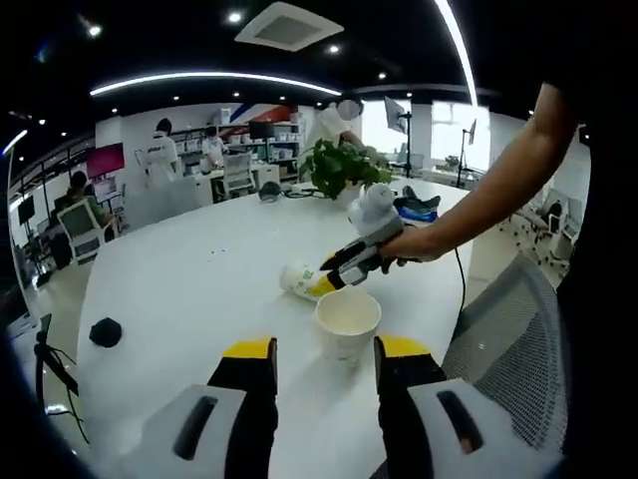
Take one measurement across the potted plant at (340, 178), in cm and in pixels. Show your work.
Actual span: about 24.9 cm
Endpoints: (328, 196), (361, 149)
Span in the image = sqrt((361 - 328)^2 + (196 - 149)^2) = 57 px
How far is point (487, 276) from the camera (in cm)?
167.7
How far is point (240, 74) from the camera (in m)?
2.827
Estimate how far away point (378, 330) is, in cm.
32.5
